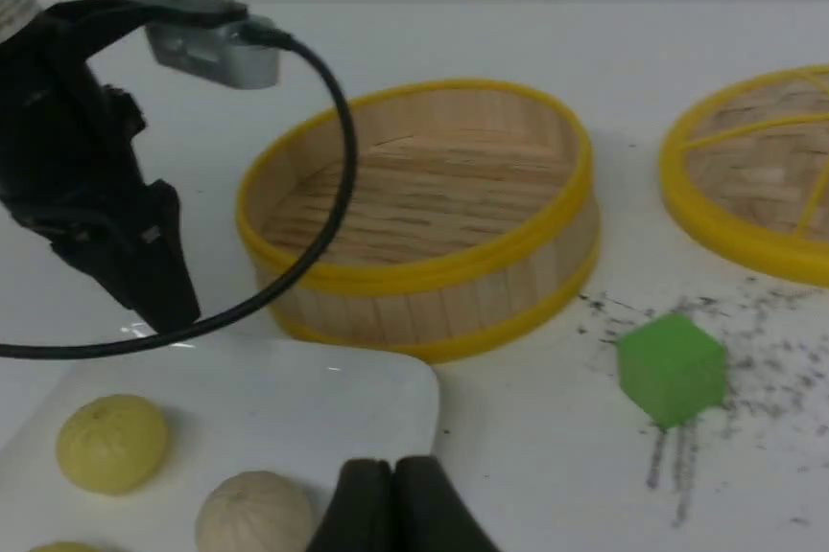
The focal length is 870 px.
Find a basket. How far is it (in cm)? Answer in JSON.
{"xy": [458, 261], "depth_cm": 43.7}
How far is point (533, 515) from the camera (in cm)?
38.5
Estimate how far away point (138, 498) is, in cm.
44.1
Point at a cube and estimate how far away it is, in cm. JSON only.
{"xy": [671, 356], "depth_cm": 39.4}
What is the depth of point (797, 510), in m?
0.357
